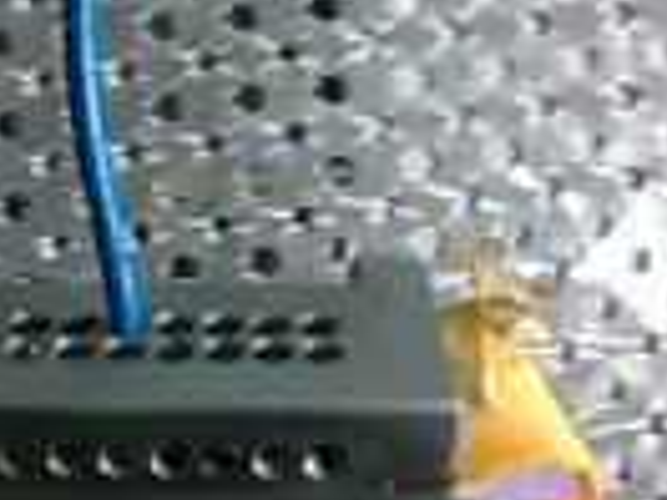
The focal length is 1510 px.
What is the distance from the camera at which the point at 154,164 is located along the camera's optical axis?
367mm

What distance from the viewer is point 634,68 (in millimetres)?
378

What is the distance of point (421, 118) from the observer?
1.225ft

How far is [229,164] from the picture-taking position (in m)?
0.369

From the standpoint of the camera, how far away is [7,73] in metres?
0.362

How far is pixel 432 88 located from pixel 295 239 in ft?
0.163

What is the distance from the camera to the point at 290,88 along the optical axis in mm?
370

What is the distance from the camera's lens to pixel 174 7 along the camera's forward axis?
366 mm

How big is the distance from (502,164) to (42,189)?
0.370ft

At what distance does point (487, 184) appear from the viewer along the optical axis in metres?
0.376

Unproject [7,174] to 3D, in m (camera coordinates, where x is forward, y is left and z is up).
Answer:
(0.363, 0.079, 0.019)

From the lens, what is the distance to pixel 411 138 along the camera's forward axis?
373mm

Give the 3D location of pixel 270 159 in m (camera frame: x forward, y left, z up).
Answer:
(0.370, 0.015, 0.022)

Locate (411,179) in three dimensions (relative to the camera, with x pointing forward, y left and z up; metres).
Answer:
(0.374, -0.019, 0.017)
